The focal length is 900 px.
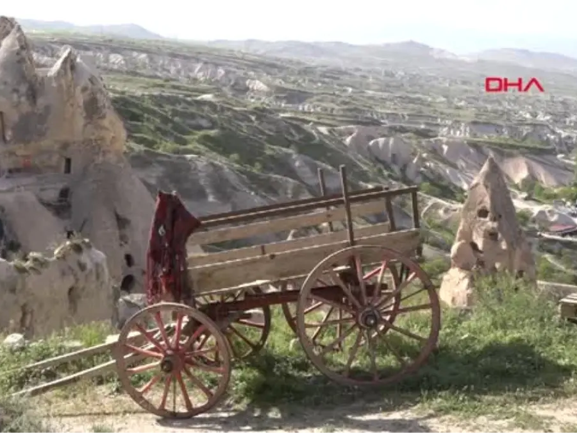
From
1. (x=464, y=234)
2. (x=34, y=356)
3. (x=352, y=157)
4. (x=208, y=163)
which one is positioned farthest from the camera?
(x=352, y=157)

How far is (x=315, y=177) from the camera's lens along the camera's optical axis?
65319mm

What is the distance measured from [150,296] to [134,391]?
35.3 inches

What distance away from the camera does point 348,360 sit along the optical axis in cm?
800

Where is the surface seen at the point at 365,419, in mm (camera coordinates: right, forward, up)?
(626, 7342, -1648)

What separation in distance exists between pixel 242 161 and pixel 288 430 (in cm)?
5696

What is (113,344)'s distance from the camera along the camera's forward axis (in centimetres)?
824

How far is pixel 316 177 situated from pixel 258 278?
183 feet

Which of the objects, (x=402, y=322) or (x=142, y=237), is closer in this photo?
(x=402, y=322)

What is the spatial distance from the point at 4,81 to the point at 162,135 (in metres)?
38.0

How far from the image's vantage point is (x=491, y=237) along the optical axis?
711 inches

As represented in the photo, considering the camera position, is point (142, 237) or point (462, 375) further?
point (142, 237)

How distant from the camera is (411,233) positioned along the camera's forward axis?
8.19 metres

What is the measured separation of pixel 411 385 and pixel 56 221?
19.4m

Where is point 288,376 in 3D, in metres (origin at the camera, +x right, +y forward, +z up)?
(0.00, 8.28, -1.46)

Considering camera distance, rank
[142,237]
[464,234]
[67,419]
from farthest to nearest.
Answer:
[142,237] → [464,234] → [67,419]

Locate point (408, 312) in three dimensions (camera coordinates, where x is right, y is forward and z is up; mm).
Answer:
(1279, 9652, -1024)

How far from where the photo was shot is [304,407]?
7.76m

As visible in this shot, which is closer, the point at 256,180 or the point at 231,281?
the point at 231,281

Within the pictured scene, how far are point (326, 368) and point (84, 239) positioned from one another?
10856 mm

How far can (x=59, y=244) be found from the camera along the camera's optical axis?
2185 centimetres

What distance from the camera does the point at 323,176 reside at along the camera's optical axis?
964cm

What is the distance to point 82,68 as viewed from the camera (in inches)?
1053
